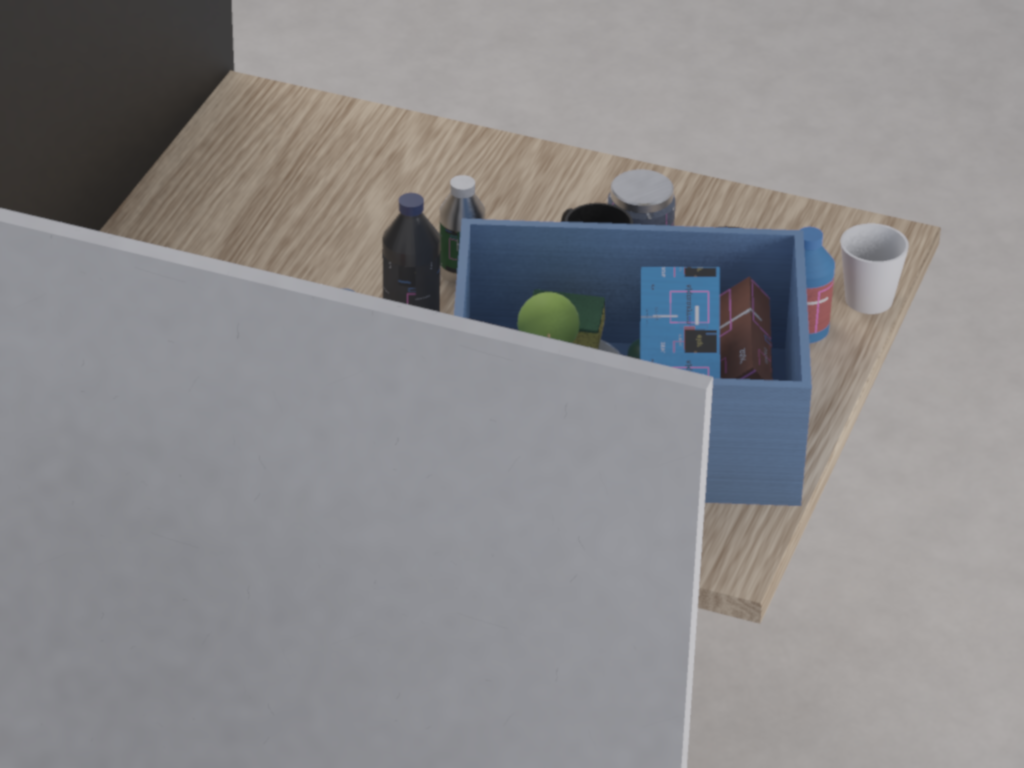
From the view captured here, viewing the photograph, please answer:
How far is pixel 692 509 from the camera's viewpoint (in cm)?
324.1

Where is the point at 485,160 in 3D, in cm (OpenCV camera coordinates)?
(-3.4, -28.8, 438.9)

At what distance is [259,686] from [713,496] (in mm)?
585

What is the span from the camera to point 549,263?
401.3 centimetres

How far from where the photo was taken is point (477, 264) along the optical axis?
4.02 meters

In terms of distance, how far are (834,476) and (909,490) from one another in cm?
11.1

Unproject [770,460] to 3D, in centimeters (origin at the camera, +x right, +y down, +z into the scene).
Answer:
(28.9, 8.6, 381.2)

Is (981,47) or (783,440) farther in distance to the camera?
(981,47)

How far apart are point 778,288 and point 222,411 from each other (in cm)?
88.9

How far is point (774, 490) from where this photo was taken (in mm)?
3838

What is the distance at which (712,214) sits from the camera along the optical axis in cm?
430.2

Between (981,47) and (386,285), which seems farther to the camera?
(981,47)

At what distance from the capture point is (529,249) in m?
4.00

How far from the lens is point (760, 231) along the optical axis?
3.98 m

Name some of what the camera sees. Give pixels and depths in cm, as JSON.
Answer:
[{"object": "box", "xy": [681, 318], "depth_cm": 384.2}, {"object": "cup", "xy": [872, 266], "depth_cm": 408.4}]

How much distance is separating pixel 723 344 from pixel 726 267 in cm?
13.1

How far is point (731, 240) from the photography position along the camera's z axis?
3983 millimetres
